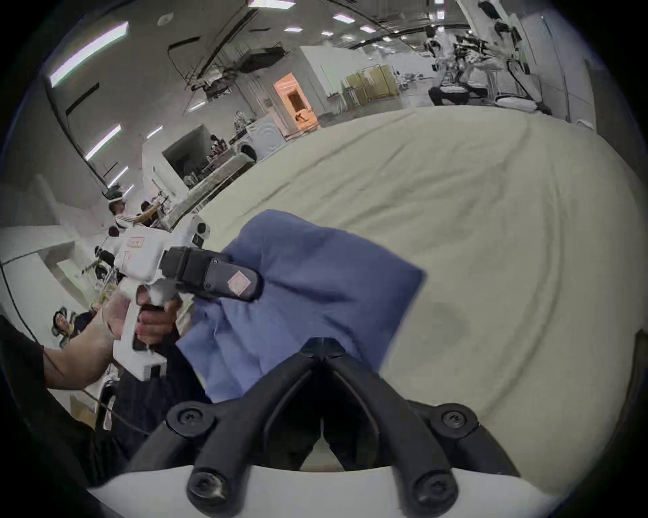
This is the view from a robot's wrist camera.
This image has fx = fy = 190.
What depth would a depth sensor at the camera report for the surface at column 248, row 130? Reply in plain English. The depth is 85.4 inches.
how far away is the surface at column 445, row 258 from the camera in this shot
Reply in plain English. Maybe 6.0 inches.
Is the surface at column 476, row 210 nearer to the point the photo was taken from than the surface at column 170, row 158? Yes.
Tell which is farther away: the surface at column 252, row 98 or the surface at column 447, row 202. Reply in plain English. The surface at column 252, row 98, it's more distant.
